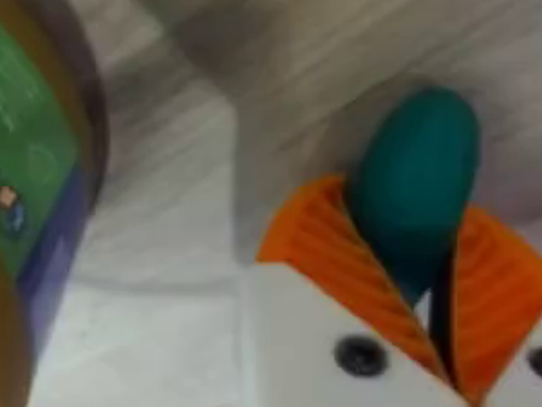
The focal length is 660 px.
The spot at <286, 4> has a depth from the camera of 17.7 cm.
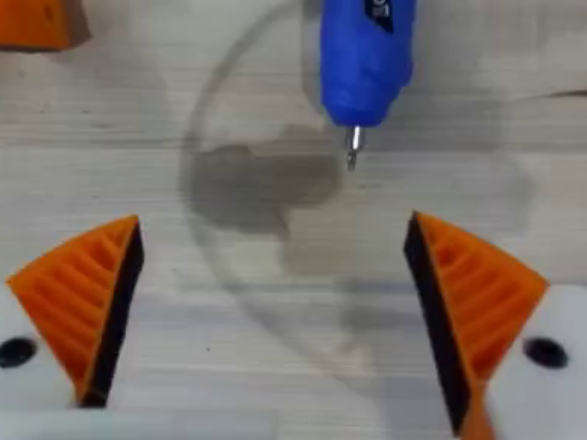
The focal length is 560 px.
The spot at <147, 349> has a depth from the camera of 36.2 cm.
